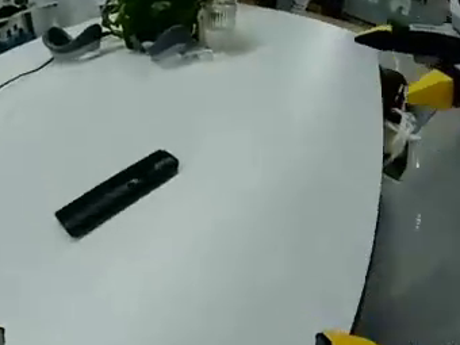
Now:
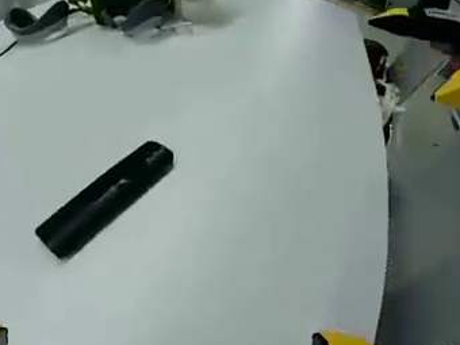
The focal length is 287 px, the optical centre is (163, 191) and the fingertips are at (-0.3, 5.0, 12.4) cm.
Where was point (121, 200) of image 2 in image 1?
[131, 194]
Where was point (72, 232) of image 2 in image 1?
[86, 216]
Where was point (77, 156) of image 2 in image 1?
[98, 159]
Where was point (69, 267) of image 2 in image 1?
[82, 246]
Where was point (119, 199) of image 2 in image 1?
[130, 194]
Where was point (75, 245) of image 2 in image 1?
[89, 226]
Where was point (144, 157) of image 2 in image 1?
[153, 163]
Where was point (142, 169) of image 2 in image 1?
[151, 172]
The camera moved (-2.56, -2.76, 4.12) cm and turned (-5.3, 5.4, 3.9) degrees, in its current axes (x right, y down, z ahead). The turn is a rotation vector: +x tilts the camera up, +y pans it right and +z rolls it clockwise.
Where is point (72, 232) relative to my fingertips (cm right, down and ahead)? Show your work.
Same point in image 1: (86, 216)
Lens distortion: small
Corrected for the turn = (86, 216) rotated by (5.3, -5.4, -3.9) degrees = (58, 196)
Parallax in y = 196 − 232 = -36 px
Pixels from centre = 196 − 191 = 5 px
Depth = (focal length × move down − pixels from centre × move ahead) / parallax = (287 × (-2.76) − 5 × 4.12) / (-36) = (-792.12 − 20.6) / (-36) = -812.72 / (-36) = 22.6 cm
Right of the camera ≈ -7.5 cm
Down from the camera ≈ 3.3 cm
Offset = (right, down, depth) − fingertips = (-7.5, 3.3, 22.6) − (-0.3, 5.0, 12.4) = (-7.2, -1.7, 10.2) cm
Between the fingers? no
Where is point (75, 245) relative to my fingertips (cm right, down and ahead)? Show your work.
Same point in image 1: (89, 226)
Lens distortion: small
Corrected for the turn = (89, 226) rotated by (5.3, -5.4, -3.9) degrees = (62, 206)
Parallax in y = 206 − 245 = -39 px
Pixels from centre = 206 − 191 = 15 px
Depth = (focal length × move down − pixels from centre × move ahead) / parallax = (287 × (-2.76) − 15 × 4.12) / (-39) = (-792.12 − 61.8) / (-39) = -853.92 / (-39) = 21.9 cm
Right of the camera ≈ -7.1 cm
Down from the camera ≈ 4.3 cm
Offset = (right, down, depth) − fingertips = (-7.1, 4.3, 21.9) − (-0.3, 5.0, 12.4) = (-6.8, -0.7, 9.5) cm
Between the fingers? no
